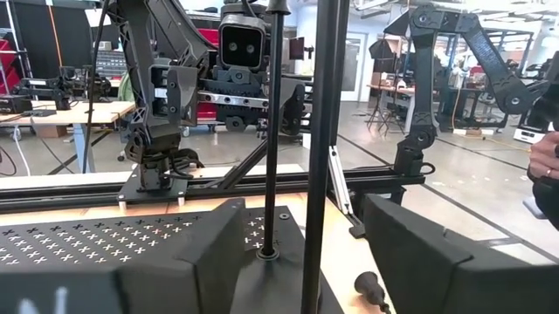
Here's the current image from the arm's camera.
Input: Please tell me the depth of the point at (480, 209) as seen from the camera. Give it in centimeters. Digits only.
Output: 254.5
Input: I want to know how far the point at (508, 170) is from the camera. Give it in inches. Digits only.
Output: 143.1
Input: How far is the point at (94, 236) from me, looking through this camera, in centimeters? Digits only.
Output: 22.2
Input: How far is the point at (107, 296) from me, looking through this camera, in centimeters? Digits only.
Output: 3.6
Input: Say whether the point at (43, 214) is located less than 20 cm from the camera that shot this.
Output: No
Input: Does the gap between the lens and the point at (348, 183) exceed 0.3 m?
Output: Yes
